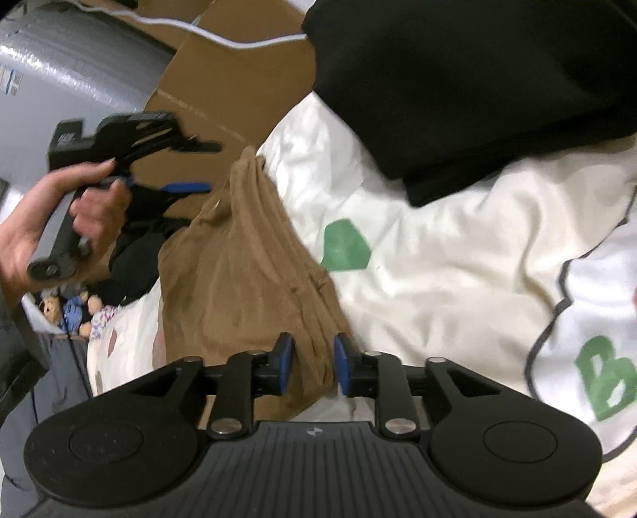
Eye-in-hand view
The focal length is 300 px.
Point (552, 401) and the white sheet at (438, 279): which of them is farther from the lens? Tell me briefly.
the white sheet at (438, 279)
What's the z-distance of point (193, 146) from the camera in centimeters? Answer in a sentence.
It's roughly 27.4 centimeters from the lens.
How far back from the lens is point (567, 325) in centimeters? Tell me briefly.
Estimated at 8.8 centimeters.
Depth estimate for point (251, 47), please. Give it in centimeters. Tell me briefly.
About 31.0 centimeters from the camera.
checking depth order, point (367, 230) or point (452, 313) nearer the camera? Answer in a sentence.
That's point (452, 313).
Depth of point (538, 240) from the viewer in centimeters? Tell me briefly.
About 11.3 centimeters.
